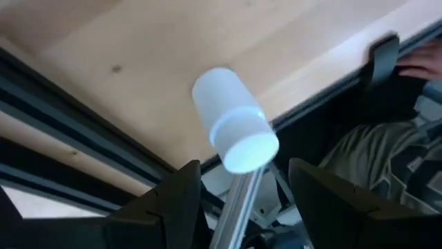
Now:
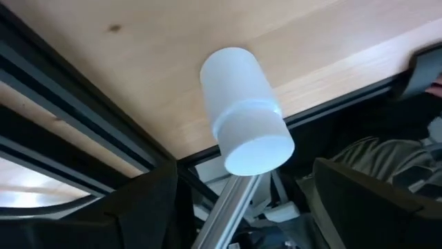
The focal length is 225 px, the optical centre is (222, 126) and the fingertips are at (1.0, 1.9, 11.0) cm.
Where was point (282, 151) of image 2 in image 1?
[268, 145]
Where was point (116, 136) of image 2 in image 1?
[127, 159]
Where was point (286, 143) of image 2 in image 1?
[270, 139]
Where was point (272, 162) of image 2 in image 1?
[263, 158]
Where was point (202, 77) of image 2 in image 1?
[194, 98]
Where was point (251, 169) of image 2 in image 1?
[246, 165]
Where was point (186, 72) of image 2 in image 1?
[180, 96]
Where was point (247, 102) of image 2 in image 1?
[234, 111]
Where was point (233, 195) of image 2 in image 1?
[238, 197]
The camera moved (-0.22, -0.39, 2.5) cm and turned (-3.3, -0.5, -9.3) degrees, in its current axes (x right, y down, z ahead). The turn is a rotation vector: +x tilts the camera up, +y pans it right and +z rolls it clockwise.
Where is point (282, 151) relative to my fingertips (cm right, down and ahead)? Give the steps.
Match in image 1: (268, 145)
Lens distortion: small
Without the rotation = (268, 145) rotated by (3.3, 0.5, 9.3) degrees = (267, 139)
Parallax in x = 267 − 282 = -15 px
Pixels from centre = 267 − 222 = 45 px
Depth = (focal length × move right − pixels from centre × move ahead) ÷ parallax = (225 × (-0.22) − 45 × 2.5) ÷ (-15) = (-49.5 − 112.5) ÷ (-15) = -162 ÷ (-15) = 10.8 cm
Right of the camera = (x − centre x) × depth ÷ focal length = (282 − 222) × 10.8 ÷ 225 = 2.9 cm
Down from the camera = (y − centre y) × depth ÷ focal length = (151 − 126) × 10.8 ÷ 225 = 1.2 cm
Offset = (right, down, depth) − fingertips = (2.9, 1.2, 10.8) − (1.0, 1.9, 11.0) = (1.9, -0.7, -0.2) cm
Between the fingers? yes
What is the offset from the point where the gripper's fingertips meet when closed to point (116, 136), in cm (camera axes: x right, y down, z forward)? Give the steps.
Match in image 1: (127, 159)
Lens distortion: small
Without the rotation = (127, 159) rotated by (3.3, 0.5, 9.3) degrees = (127, 130)
Parallax in x = 127 − 116 = 11 px
Pixels from centre = 127 − 222 = -95 px
Depth = (focal length × move right − pixels from centre × move ahead) ÷ parallax = (225 × (-0.22) − (-95) × 2.5) ÷ 11 = (-49.5 − (-237.5)) ÷ 11 = 188 ÷ 11 = 17.1 cm
Right of the camera ≈ -8.2 cm
Down from the camera ≈ 0.7 cm
Offset = (right, down, depth) − fingertips = (-8.2, 0.7, 17.1) − (1.0, 1.9, 11.0) = (-9.2, -1.2, 6.1) cm
Between the fingers? no
